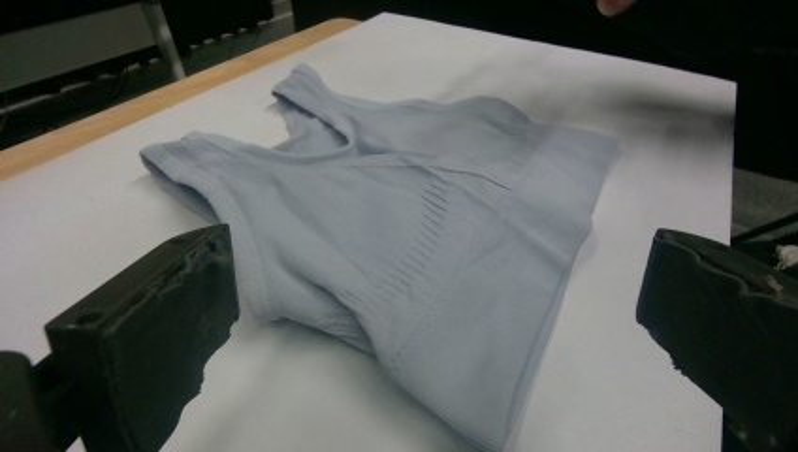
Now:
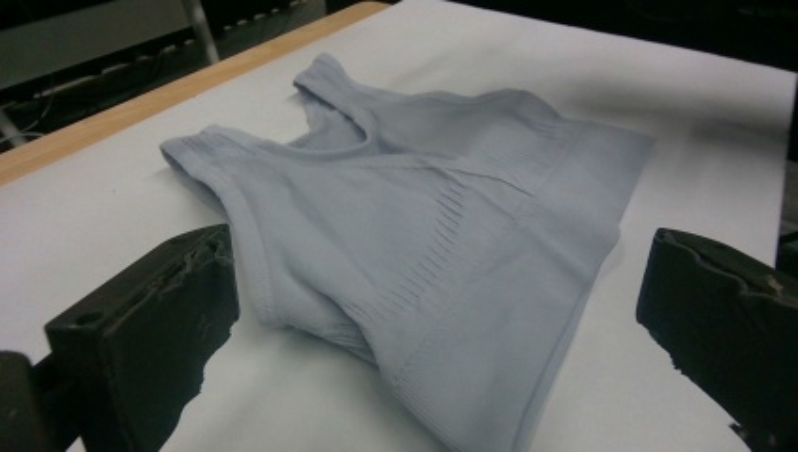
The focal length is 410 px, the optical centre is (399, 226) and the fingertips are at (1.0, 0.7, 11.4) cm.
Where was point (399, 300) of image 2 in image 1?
[391, 288]
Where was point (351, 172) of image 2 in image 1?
[336, 171]
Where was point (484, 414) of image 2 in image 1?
[479, 390]
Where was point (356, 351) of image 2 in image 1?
[351, 340]
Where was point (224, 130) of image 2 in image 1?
[207, 136]
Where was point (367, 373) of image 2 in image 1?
[363, 361]
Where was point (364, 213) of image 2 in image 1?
[352, 210]
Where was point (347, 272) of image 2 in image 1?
[339, 264]
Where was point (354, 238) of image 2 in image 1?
[344, 233]
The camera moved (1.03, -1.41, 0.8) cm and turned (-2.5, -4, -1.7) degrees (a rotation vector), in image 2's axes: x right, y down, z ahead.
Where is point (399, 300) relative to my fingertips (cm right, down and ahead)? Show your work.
Same point in image 1: (391, 288)
Lens distortion: small
Corrected for the turn = (391, 288) rotated by (2.5, 4, 1.7) degrees = (418, 270)
Disparity in y = 270 - 300 = -30 px
Pixels from centre = 270 - 226 = 44 px
Depth = (focal length * move down - pixels from centre * move ahead) / disparity = (410 * (-1.41) - 44 * 0.8) / (-30) = (-578.1 - 35.2) / (-30) = -613.3 / (-30) = 20.4 cm
Right of the camera = (x - centre x) * depth / focal length = (399 - 399) * 20.4 / 410 = 0.0 cm
Down from the camera = (y - centre y) * depth / focal length = (300 - 226) * 20.4 / 410 = 3.7 cm
From the fingertips = (right, down, depth) - fingertips = (0.0, 3.7, 20.4) - (1.0, 0.7, 11.4) = (-1.0, 3.0, 9.0) cm
Between the fingers? no
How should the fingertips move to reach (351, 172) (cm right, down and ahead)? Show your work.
Same point in image 1: (336, 171)
Lens distortion: small
Corrected for the turn = (336, 171) rotated by (2.5, 4, 1.7) degrees = (367, 152)
Disparity in y = 152 - 172 = -20 px
Pixels from centre = 152 - 226 = -74 px
Depth = (focal length * move down - pixels from centre * move ahead) / disparity = (410 * (-1.41) - (-74) * 0.8) / (-20) = (-578.1 - (-59.2)) / (-20) = -518.9 / (-20) = 25.9 cm
Right of the camera = (x - centre x) * depth / focal length = (351 - 399) * 25.9 / 410 = -3.0 cm
Down from the camera = (y - centre y) * depth / focal length = (172 - 226) * 25.9 / 410 = -3.4 cm
From the fingertips = (right, down, depth) - fingertips = (-3.0, -3.4, 25.9) - (1.0, 0.7, 11.4) = (-4.0, -4.1, 14.5) cm
Between the fingers? no
